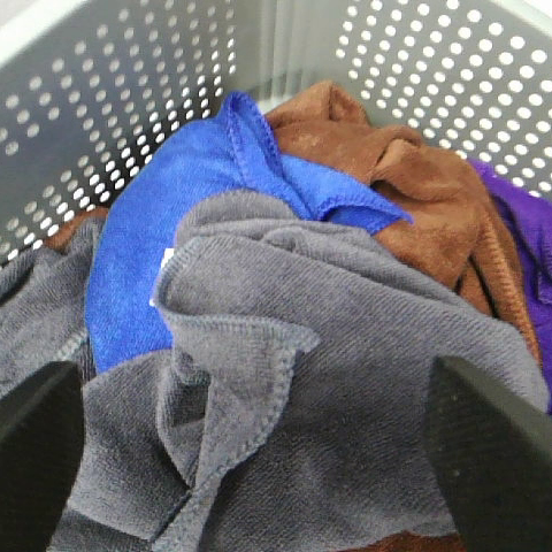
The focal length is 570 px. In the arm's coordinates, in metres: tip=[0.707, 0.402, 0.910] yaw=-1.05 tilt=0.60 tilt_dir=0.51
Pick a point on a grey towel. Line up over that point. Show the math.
Grey towel: at (347, 378)
Where the gripper would land: (247, 397)
Gap right in the image ≈ 0.033 m
Gap up in the image ≈ 0.006 m
Image right, in the arm's axes = (cos(yaw), sin(yaw)) = (cos(-1.05), sin(-1.05)) = (0.498, -0.867)
Image up, in the arm's axes = (-sin(yaw), cos(yaw)) = (0.867, 0.498)
Move = gap right · image right + gap up · image up = 0.033 · (0.498, -0.867) + 0.006 · (0.867, 0.498) = (0.022, -0.026) m
Goal = tip + move = (0.707, 0.402) + (0.022, -0.026) = (0.729, 0.376) m
Length of the move = √(0.022² + (-0.026)²) = 0.034 m
Already lined up (within 0.02 m)? 0.034 ≥ 0.02, so no
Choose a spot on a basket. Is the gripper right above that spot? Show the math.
Basket: at (25, 102)
Where the gripper would land: (247, 397)
Gap right in the image ≈ -0.078 m
Gap up in the image ≈ 0.099 m
Image right, in the arm's axes = (cos(yaw), sin(yaw)) = (cos(-1.05), sin(-1.05)) = (0.498, -0.867)
Image up, in the arm's axes = (-sin(yaw), cos(yaw)) = (0.867, 0.498)
Move = gap right · image right + gap up · image up = -0.078 · (0.498, -0.867) + 0.099 · (0.867, 0.498) = (0.047, 0.117) m
Goal = tip + move = (0.707, 0.402) + (0.047, 0.117) = (0.754, 0.519) m
Length of the move = √(0.047² + 0.117²) = 0.126 m
Lined up (within 0.02 m)? 0.126 ≥ 0.02, so no
